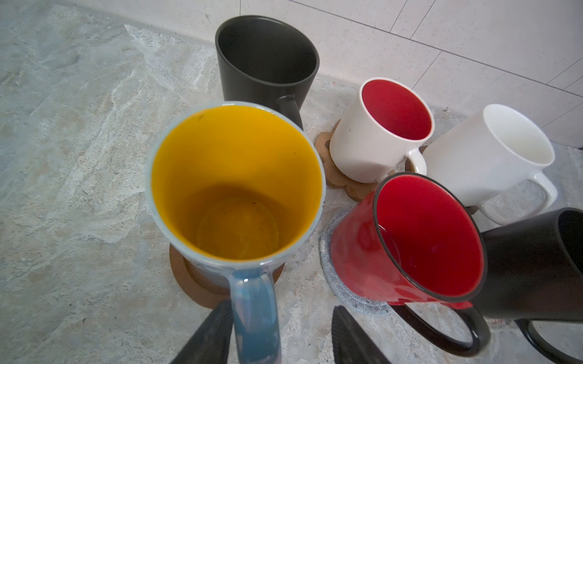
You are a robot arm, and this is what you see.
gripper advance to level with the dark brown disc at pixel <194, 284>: 6.4 cm
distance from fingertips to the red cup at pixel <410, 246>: 17.6 cm
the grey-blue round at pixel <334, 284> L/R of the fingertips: right
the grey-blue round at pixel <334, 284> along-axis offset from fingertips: 8.4 cm
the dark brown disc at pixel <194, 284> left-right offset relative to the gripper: left: 7.3 cm
